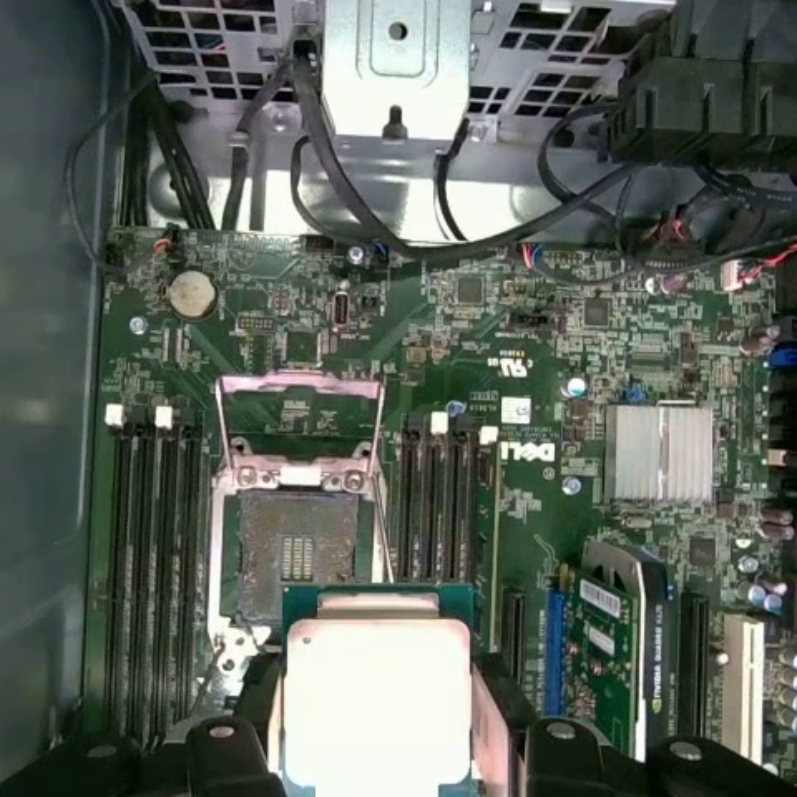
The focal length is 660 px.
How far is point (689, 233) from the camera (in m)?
0.297
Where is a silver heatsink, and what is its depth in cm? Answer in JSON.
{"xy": [661, 447], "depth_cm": 28.6}
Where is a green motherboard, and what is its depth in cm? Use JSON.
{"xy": [502, 369], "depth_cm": 29.6}
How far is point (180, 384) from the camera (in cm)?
29.1
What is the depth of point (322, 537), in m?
0.288
